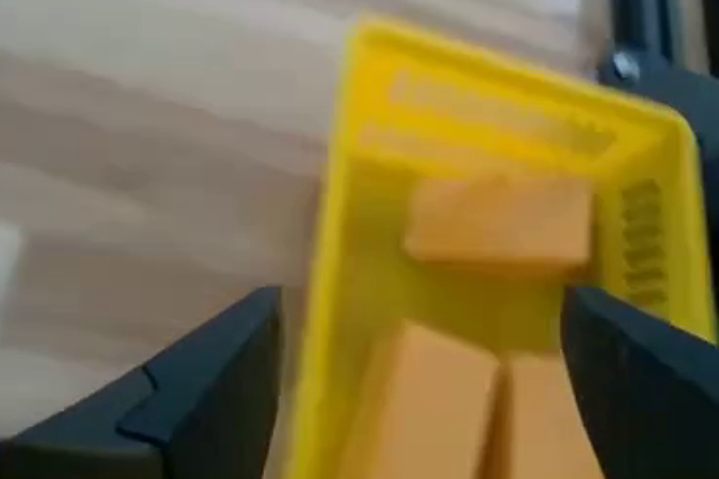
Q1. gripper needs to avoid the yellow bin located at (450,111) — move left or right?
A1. left

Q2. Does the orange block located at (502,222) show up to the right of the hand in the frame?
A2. Yes

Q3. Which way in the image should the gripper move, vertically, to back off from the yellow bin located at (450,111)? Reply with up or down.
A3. down

